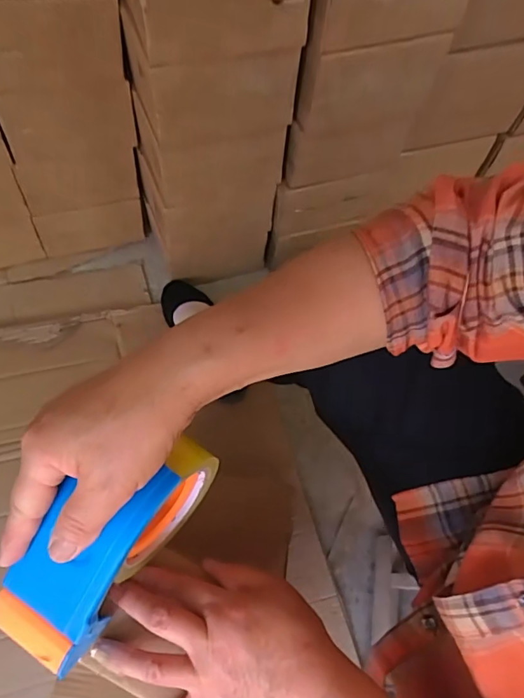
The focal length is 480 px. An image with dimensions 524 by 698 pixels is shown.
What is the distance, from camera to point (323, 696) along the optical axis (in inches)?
10.27

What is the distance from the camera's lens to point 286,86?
2.262 ft

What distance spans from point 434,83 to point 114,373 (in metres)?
0.78

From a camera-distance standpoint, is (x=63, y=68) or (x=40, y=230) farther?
(x=40, y=230)

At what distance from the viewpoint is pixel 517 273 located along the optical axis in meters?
0.27

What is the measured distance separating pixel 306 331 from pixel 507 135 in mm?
929

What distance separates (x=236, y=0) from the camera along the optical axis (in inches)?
22.71

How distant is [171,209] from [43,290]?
0.31 meters

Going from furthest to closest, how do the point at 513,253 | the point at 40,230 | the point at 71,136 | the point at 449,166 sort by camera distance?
the point at 449,166
the point at 40,230
the point at 71,136
the point at 513,253

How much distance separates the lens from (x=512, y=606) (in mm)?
243

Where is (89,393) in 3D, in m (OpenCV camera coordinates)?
(-0.087, 0.025, 0.238)

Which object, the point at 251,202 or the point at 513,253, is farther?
the point at 251,202

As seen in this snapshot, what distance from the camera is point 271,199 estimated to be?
0.83 meters

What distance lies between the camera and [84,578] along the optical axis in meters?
0.25

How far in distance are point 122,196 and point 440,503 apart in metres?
0.74

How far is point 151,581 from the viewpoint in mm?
307

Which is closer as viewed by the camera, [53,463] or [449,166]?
[53,463]

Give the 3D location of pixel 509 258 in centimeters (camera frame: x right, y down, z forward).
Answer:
(13.2, -4.4, 27.2)

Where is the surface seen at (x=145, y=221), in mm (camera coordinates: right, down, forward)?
(-217, -220, 948)

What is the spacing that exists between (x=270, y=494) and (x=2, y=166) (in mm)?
619

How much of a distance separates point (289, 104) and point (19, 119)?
1.213 ft

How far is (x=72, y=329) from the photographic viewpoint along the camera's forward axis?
0.83 meters

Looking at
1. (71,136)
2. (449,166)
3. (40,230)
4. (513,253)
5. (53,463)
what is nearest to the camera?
(53,463)
